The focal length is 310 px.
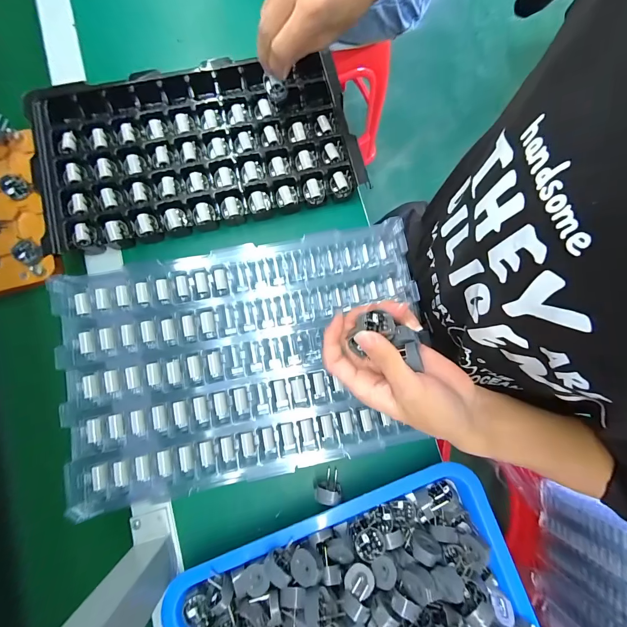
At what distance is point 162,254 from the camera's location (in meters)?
0.372

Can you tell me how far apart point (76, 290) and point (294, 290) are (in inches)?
8.74

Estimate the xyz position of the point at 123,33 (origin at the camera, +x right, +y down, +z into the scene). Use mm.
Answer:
(-323, -477, 525)

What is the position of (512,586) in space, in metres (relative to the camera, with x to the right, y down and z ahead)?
(0.202, 0.277, 0.313)

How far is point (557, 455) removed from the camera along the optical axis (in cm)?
27.9

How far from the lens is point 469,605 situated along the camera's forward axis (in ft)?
0.966

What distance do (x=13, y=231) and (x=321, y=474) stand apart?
45.5 centimetres

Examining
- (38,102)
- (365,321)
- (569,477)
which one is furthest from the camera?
(38,102)

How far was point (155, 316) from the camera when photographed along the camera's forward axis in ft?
1.031

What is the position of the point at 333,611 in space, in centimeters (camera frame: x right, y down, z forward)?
(1.8, 26.2, 27.1)

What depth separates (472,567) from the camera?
0.300 meters

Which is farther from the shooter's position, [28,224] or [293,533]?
[28,224]

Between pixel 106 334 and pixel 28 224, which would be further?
pixel 28 224

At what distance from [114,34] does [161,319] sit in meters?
0.555

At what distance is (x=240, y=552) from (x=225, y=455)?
0.308 ft

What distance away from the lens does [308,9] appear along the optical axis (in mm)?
255

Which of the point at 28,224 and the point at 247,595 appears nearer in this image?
the point at 247,595

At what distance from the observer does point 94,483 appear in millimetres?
283

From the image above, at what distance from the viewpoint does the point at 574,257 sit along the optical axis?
163 mm

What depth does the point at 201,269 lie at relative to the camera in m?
0.325

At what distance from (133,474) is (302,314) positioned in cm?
22.2

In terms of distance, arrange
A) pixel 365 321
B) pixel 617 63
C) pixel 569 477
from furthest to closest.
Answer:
pixel 569 477, pixel 365 321, pixel 617 63

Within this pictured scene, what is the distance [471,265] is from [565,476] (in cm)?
21.6
